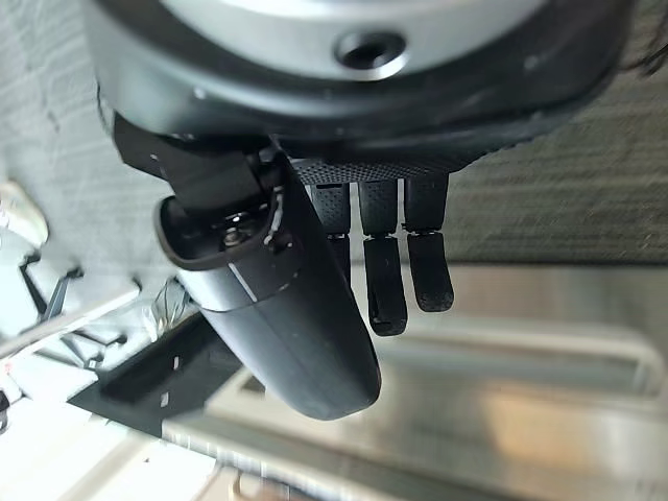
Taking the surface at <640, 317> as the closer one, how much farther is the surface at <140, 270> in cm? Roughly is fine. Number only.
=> 99
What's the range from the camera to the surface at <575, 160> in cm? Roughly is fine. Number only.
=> 50
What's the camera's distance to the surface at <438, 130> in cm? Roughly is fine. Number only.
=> 5
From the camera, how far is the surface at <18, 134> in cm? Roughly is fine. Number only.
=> 114
